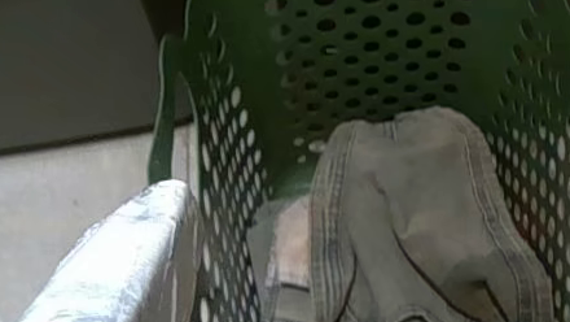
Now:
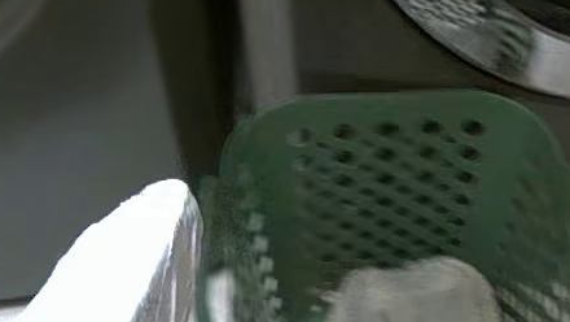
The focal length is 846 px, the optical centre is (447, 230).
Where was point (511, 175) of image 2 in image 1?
[510, 17]
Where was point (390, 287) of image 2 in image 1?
[379, 144]
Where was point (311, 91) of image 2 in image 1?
out of view
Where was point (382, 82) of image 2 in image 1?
out of view
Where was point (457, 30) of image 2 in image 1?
out of view
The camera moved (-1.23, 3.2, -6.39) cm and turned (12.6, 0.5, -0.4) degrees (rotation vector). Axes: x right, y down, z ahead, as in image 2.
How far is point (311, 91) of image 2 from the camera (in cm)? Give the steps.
In image 1: out of view, so can't triangulate
Estimated depth ≈ 77.5 cm
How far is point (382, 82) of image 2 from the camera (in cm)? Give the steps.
In image 1: out of view, so can't triangulate
Estimated depth ≈ 76.6 cm
